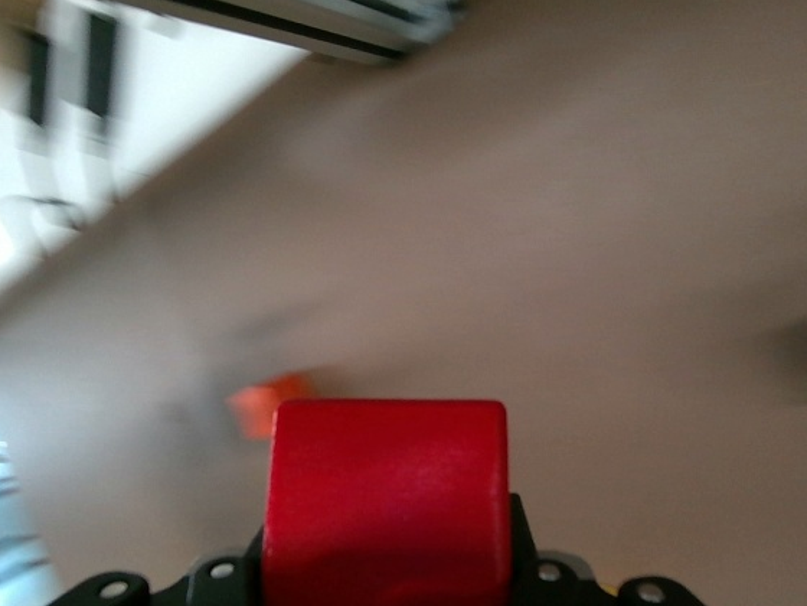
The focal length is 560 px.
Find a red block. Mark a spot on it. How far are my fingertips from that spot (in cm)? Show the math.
Where the fingertips would meet: pixel (404, 523), depth ≈ 16.4 cm
Red block: pixel (388, 547), depth ≈ 11.4 cm
Forward = object depth - fingertip depth = 11.4 - 16.4 = -5.0 cm
Right of the fingertips ≈ 0.0 cm
Down from the fingertips ≈ -1.3 cm
Total distance = √(forward² + right² + down²) = √((-5.0)² + 0.0² + (-1.3)²) = 5.2 cm
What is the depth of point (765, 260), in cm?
33.7
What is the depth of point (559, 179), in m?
0.39
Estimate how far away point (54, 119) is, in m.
0.70
